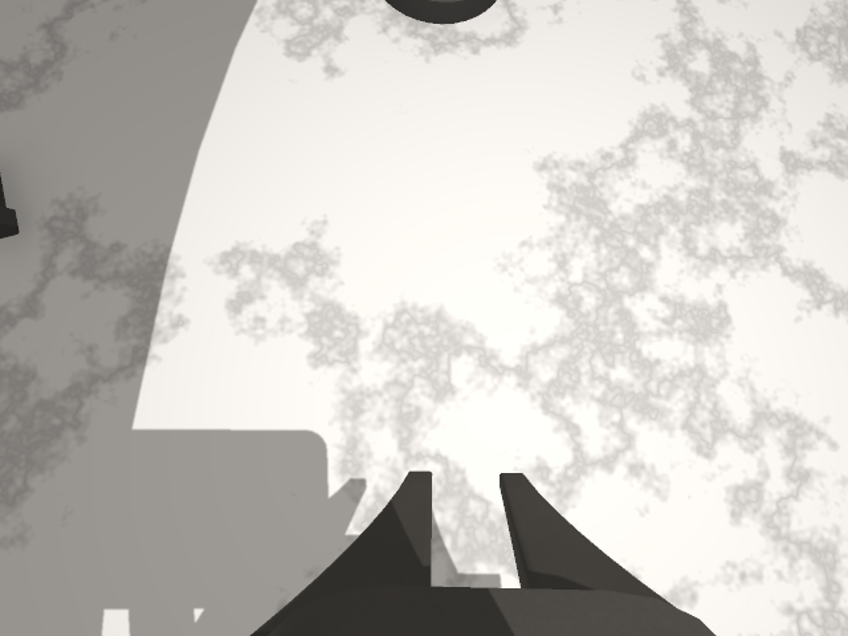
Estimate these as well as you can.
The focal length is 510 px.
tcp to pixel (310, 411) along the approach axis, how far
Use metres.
Estimated 0.116 metres.

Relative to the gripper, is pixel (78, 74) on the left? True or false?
true

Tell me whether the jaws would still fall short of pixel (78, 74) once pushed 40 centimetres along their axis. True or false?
false

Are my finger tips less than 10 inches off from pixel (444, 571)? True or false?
true

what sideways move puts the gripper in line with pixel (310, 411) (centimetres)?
Estimate: 7.3 centimetres to the left.

